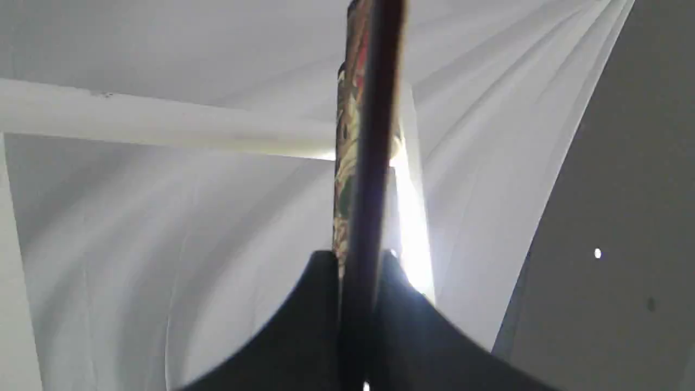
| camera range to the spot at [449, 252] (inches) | 55.3 |
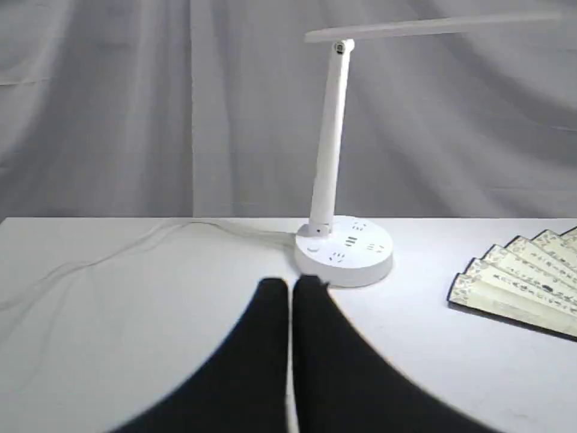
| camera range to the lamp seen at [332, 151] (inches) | 28.7 |
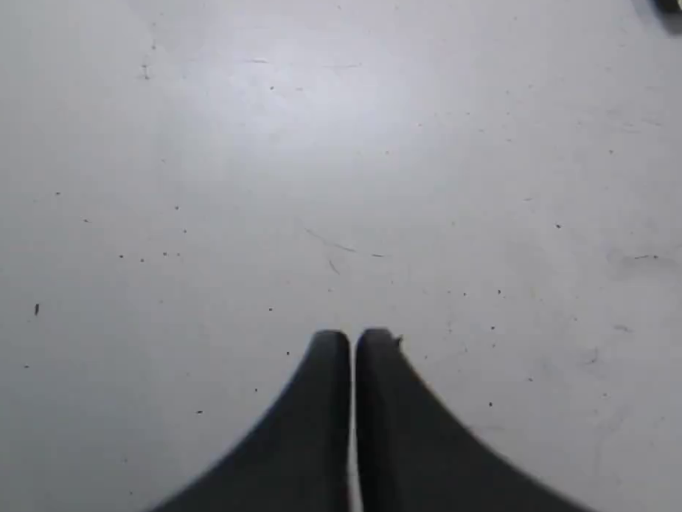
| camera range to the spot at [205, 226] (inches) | 10.4 |
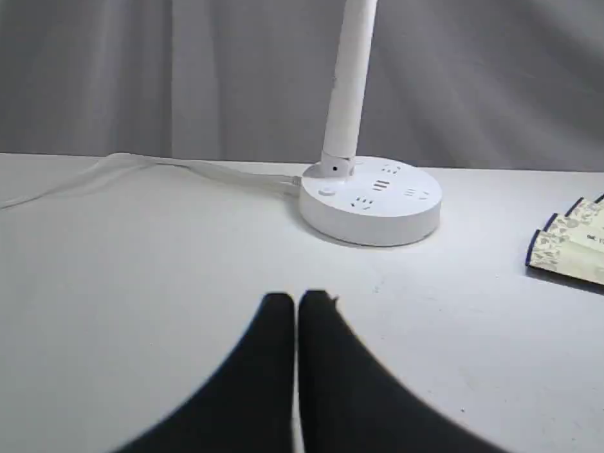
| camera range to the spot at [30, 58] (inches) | 51.9 |
